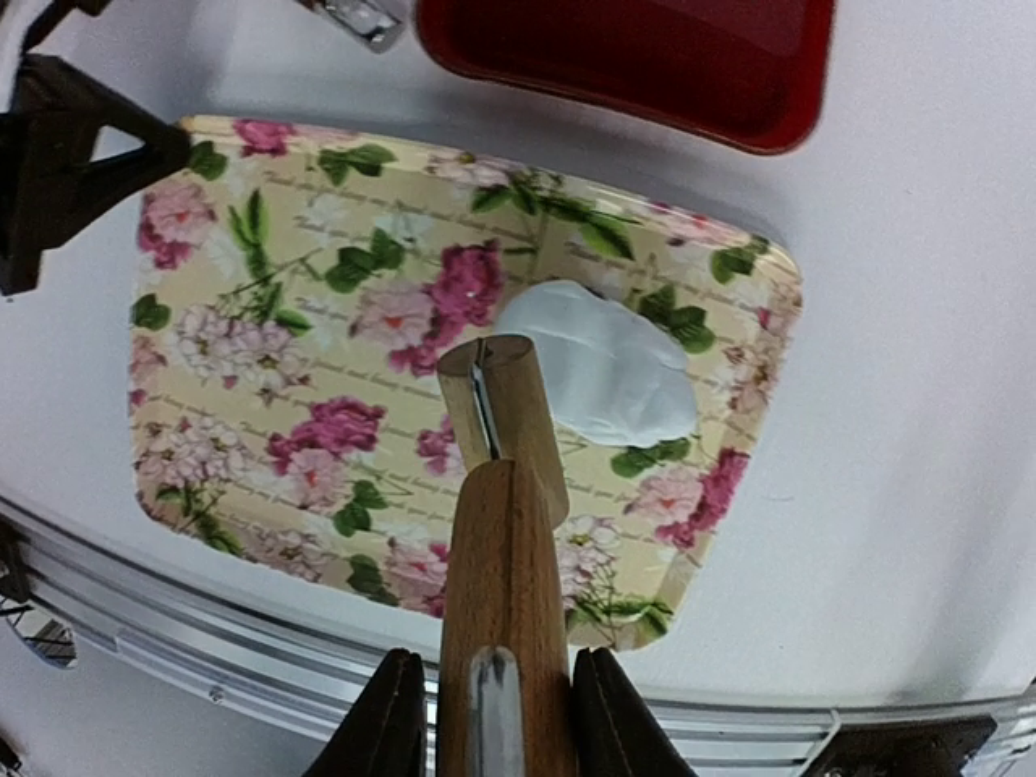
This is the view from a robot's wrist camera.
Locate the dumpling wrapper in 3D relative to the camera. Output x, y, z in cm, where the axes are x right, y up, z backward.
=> (4.4, 0.4, -22.0)
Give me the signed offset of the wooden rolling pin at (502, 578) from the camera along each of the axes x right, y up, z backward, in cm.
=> (-0.1, -3.5, -9.9)
